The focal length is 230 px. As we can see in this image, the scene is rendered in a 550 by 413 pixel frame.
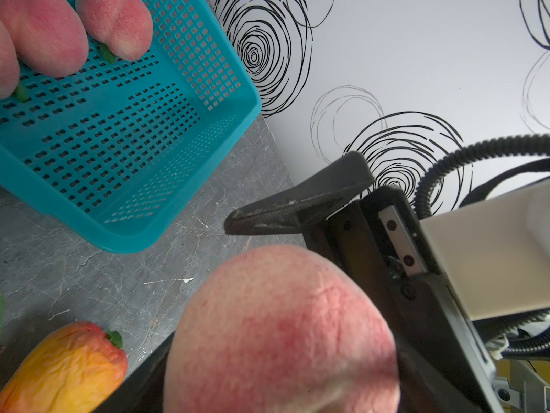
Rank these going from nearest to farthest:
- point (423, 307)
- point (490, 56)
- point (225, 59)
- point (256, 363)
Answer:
point (256, 363)
point (423, 307)
point (225, 59)
point (490, 56)

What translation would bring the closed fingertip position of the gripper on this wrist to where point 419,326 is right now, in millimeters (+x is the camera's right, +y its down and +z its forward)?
(68, 3, 15)

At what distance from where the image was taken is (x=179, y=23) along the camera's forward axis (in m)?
0.374

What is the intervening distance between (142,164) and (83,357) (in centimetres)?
22.2

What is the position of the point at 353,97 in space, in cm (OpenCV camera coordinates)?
(19.5, -25.1, 57.0)

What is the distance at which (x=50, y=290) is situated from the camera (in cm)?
22.0

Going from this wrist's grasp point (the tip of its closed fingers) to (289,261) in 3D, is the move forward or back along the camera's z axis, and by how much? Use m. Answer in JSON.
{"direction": "back", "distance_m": 0.019}

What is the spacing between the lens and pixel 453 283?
11.7 cm

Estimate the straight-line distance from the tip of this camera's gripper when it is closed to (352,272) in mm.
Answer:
69

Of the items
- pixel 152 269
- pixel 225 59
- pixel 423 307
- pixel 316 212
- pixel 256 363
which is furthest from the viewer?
pixel 225 59

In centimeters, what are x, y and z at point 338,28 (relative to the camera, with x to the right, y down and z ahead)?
(14.6, -38.4, 53.2)

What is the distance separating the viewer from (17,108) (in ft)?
0.772

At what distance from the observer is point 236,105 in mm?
418

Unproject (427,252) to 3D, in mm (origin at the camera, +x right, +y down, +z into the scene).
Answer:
(82, 23, 121)

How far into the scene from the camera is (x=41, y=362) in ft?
0.565

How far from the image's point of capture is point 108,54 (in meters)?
0.313

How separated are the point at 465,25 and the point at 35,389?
0.751 metres

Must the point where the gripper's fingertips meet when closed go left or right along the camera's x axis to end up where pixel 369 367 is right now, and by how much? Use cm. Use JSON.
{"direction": "right", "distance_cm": 2.5}

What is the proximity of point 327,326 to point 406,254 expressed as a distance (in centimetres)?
8.6

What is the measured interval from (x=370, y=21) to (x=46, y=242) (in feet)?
2.147

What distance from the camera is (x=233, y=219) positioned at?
0.321 feet

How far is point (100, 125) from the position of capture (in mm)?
291

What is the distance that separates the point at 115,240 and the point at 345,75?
577mm

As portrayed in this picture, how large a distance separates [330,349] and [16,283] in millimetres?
280

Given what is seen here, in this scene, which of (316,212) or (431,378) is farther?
(316,212)

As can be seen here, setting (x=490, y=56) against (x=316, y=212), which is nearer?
(x=316, y=212)

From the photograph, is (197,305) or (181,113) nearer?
(197,305)
